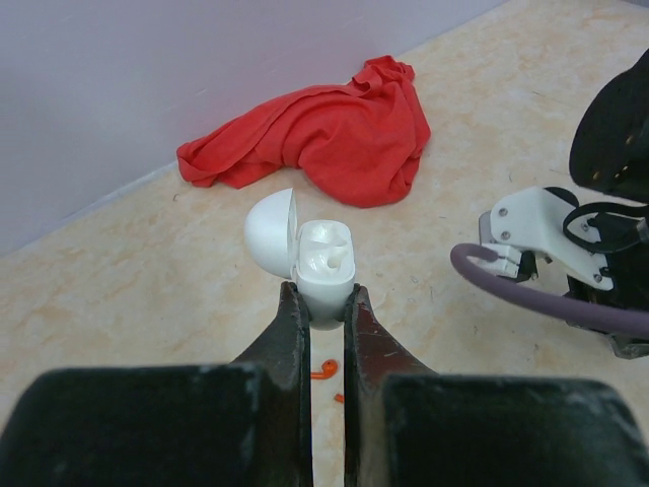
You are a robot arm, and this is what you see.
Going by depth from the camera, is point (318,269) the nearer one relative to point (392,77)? yes
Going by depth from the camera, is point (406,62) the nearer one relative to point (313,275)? no
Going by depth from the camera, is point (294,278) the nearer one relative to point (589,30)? yes
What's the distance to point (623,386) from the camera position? 33 cm
